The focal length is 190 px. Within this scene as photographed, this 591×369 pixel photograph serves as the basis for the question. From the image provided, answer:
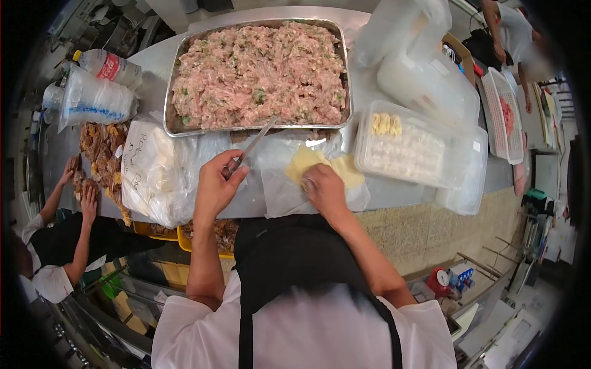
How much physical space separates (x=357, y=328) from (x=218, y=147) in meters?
0.486

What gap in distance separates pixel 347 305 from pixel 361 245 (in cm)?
17.7

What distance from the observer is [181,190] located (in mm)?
395

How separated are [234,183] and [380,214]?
58.10 inches

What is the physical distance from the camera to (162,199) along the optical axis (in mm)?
412

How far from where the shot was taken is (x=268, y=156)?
0.481 metres

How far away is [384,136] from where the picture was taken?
42.9 centimetres

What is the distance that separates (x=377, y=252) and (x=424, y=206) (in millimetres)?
1595

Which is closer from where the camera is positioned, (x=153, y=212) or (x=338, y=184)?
(x=338, y=184)

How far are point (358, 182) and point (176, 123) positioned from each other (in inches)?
21.15

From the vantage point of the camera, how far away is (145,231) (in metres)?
1.241

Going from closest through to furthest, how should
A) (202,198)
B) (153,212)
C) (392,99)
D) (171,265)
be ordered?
(202,198) < (153,212) < (392,99) < (171,265)

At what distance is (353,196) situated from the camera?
0.493 metres

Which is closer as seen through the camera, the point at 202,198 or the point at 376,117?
the point at 202,198

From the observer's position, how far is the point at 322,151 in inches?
18.99

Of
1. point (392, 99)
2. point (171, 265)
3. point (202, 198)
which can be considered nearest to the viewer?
point (202, 198)

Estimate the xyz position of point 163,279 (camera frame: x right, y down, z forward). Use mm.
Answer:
(-1442, 1041, 1499)

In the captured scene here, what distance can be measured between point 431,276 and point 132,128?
2288 millimetres

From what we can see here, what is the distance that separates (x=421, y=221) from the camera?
153.1 cm

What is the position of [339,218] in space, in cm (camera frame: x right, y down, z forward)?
(8.7, 6.8, 36.4)

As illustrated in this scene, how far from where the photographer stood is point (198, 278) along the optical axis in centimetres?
30.5

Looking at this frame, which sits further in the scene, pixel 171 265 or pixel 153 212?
pixel 171 265

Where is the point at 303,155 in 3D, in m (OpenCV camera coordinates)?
(0.021, -0.073, 0.481)
